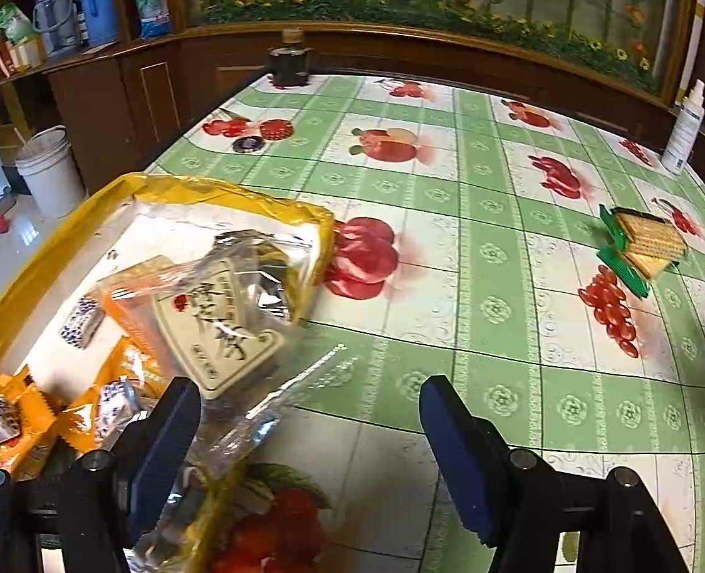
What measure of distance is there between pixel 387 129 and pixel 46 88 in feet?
6.396

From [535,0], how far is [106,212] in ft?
4.514

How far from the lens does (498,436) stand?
8.6 cm

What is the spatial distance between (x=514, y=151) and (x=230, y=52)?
113.4 centimetres

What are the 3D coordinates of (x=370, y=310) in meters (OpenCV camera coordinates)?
(0.012, 0.015, 0.251)

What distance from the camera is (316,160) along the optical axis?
37.6cm

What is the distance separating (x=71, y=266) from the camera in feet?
0.761

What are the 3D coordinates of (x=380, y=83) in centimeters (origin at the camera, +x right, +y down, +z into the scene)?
(5.2, -32.2, 55.5)

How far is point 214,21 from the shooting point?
1076 mm

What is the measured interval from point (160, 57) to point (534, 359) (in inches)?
57.88

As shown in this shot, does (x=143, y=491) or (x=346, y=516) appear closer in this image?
(x=143, y=491)

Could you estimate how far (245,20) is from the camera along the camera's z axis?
1067mm

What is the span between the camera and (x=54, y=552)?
11.9cm

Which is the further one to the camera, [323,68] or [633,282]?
[323,68]

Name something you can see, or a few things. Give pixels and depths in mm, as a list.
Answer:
- tray (15, 283): 183 mm

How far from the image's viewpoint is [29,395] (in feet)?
0.448

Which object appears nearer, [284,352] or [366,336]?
[284,352]

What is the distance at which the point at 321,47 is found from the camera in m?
1.087
